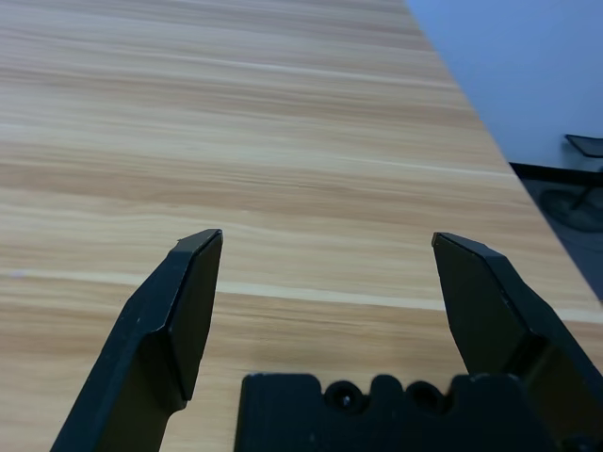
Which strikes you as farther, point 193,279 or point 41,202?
point 41,202

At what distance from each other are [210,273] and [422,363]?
0.16 metres

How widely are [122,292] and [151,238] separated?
0.04 meters

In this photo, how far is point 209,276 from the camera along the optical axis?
11.4cm

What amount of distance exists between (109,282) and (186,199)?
0.294 ft

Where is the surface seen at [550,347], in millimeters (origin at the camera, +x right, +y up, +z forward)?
(53, -25, 76)

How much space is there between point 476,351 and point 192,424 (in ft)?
0.49

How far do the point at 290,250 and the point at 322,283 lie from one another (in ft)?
0.12

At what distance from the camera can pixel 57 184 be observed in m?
0.30

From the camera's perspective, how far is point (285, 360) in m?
0.21

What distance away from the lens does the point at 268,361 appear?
0.21 meters

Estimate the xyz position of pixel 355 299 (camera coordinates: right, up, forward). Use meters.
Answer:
(0.039, -0.049, 0.247)

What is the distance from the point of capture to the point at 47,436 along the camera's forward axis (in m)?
0.17

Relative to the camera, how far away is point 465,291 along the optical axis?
0.11m

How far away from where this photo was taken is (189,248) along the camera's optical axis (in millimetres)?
105

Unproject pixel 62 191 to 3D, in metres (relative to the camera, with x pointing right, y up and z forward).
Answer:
(-0.184, 0.027, 0.290)

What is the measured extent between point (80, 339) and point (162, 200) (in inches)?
4.72

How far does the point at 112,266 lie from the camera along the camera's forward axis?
0.24 meters

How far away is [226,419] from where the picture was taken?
7.48 inches

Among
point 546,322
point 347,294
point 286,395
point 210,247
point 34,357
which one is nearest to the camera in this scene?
point 286,395

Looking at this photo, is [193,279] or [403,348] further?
[403,348]

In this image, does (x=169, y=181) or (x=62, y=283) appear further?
(x=169, y=181)

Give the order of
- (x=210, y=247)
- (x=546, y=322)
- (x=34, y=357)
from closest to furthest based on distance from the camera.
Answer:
1. (x=546, y=322)
2. (x=210, y=247)
3. (x=34, y=357)
